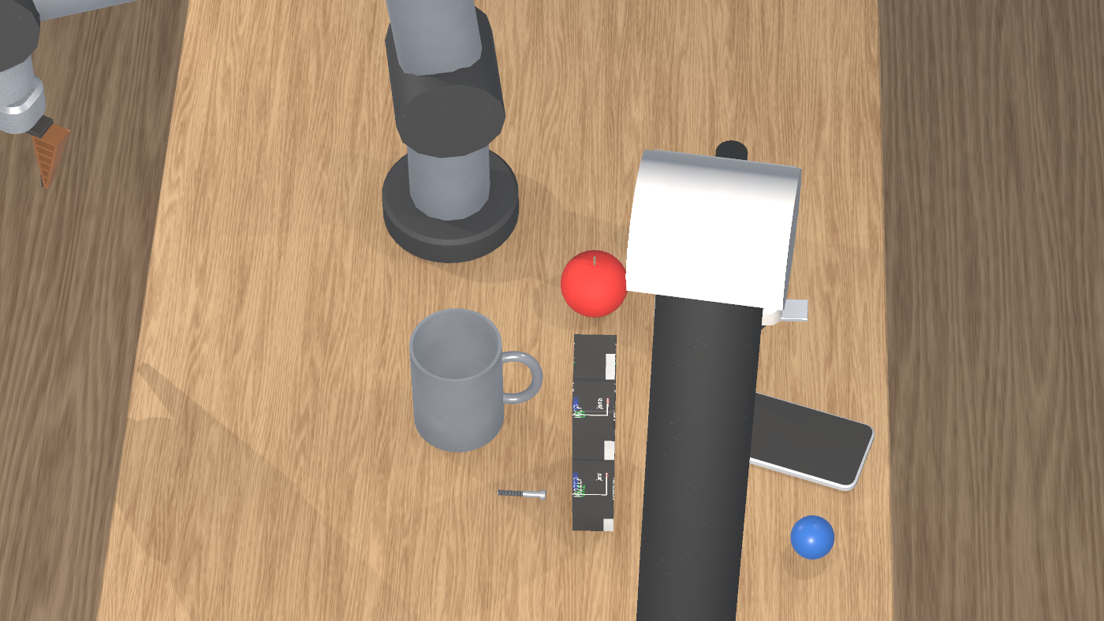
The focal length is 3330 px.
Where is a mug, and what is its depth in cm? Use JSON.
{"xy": [462, 379], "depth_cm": 299.5}
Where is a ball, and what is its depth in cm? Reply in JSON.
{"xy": [812, 537], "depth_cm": 297.4}
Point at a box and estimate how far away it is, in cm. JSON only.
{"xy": [594, 432], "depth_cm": 290.3}
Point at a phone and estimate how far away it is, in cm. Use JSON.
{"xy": [808, 443], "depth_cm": 307.3}
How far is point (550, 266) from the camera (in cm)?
321.5
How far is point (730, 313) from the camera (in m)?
2.298
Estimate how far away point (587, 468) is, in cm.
294.6
